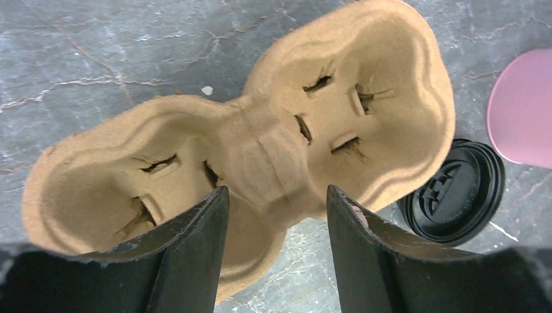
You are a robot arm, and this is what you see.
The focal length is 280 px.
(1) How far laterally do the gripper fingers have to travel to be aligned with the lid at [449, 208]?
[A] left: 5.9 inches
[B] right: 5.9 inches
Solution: B
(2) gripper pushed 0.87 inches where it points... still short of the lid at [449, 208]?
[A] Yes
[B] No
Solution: A
